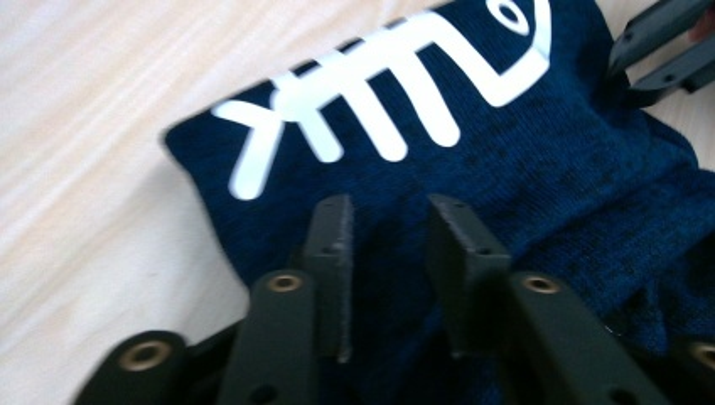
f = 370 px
The actual distance between the surface at (540,259) and the surface at (451,329) is close to 6 cm.
In this image, the depth of the surface at (451,329) is roughly 8 cm.
The distance between the lens and the surface at (427,117) is 14 cm.
